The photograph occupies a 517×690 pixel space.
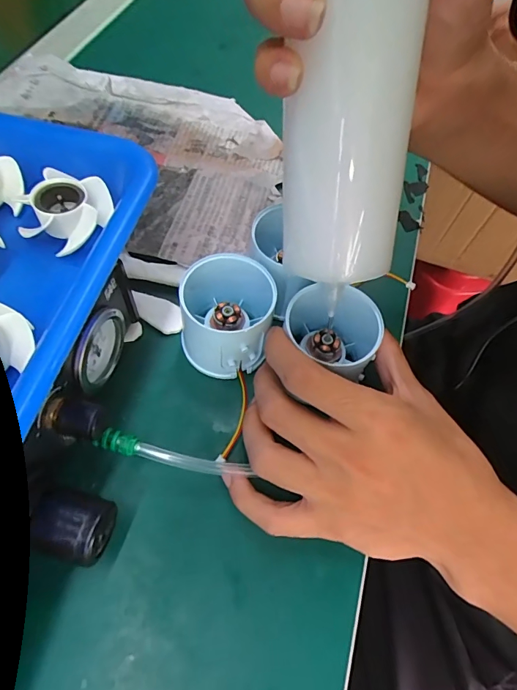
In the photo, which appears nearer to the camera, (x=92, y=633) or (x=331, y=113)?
(x=331, y=113)

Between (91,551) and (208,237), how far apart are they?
205mm

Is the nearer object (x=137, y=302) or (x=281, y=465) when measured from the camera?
(x=281, y=465)

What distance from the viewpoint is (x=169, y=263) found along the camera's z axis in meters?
0.277

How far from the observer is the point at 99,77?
0.376 metres

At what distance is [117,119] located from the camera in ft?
1.165

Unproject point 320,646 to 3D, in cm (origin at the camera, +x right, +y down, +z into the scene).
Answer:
(2.8, 13.7, 18.8)

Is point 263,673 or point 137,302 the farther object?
point 137,302

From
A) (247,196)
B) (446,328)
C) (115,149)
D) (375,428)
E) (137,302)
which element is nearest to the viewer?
(375,428)

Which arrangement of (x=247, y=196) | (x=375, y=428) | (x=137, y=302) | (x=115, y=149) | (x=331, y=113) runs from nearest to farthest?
1. (x=331, y=113)
2. (x=375, y=428)
3. (x=115, y=149)
4. (x=137, y=302)
5. (x=247, y=196)

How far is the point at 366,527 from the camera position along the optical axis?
0.633 feet

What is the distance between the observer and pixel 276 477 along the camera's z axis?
0.641ft

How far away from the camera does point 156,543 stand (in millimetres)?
202

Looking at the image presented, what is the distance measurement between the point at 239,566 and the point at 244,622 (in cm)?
2.2

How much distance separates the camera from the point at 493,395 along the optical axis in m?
0.267

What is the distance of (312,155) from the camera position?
17.4cm

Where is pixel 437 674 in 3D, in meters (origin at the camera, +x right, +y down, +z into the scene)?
(0.137, 0.252, 0.317)

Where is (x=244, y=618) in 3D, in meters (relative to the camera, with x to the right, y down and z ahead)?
(-0.006, 0.125, 0.189)

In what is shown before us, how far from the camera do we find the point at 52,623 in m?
0.183

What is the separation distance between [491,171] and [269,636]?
0.269 metres

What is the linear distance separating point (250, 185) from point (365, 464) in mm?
236

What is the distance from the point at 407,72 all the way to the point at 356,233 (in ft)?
0.203

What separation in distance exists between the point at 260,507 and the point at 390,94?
187 millimetres
